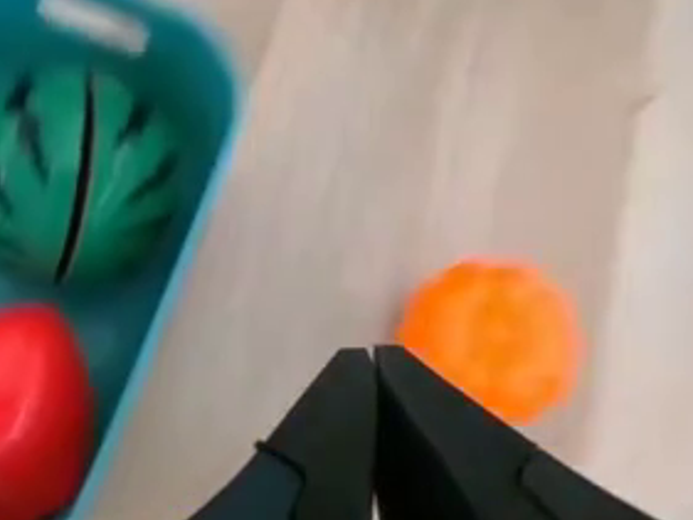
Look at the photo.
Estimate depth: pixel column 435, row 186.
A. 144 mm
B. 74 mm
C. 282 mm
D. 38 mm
C.
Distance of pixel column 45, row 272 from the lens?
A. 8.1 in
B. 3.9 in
A.
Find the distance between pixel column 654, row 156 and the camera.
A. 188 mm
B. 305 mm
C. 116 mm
B.
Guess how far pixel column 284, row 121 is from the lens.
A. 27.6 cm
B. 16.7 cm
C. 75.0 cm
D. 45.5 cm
A.
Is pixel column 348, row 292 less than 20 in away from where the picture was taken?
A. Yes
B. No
A.
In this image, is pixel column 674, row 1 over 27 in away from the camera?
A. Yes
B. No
B.
